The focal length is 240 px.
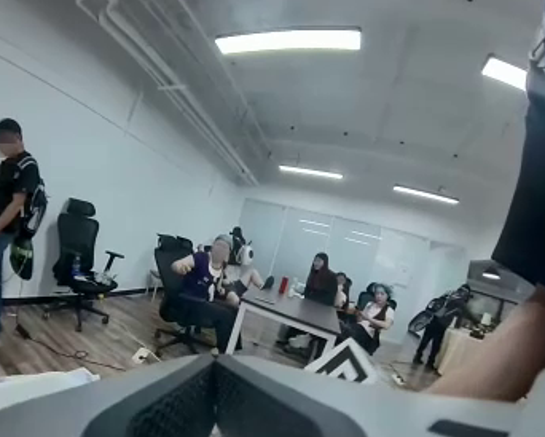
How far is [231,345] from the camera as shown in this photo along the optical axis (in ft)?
5.77

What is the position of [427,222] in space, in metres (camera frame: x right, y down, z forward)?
(3.309, 0.040, 4.982)

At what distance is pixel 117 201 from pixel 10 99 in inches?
63.29

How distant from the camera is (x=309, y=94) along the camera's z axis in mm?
3701

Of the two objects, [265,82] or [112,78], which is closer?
[112,78]

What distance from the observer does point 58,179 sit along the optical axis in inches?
66.94

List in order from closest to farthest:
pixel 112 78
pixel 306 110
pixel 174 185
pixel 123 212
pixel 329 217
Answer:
pixel 112 78 → pixel 123 212 → pixel 174 185 → pixel 306 110 → pixel 329 217

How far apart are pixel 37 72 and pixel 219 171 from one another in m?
3.71

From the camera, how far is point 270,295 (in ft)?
7.82

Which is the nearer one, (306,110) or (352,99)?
(352,99)

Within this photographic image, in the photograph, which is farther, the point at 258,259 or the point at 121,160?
the point at 258,259

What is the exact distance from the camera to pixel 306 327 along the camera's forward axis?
5.598ft

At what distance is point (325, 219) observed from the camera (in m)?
5.46

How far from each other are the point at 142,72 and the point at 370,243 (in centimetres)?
506.6

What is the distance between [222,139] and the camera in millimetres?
3649

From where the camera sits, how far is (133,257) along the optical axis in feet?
9.46

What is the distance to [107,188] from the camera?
2316 mm

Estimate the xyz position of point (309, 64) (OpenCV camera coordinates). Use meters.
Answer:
(0.577, -2.036, 3.040)

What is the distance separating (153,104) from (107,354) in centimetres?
303.7

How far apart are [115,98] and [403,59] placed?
3.35 m

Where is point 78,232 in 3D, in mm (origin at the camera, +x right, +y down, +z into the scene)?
(-1865, 106, 1852)

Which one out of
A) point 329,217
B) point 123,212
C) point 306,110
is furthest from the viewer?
point 329,217

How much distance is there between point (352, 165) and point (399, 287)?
276.3cm
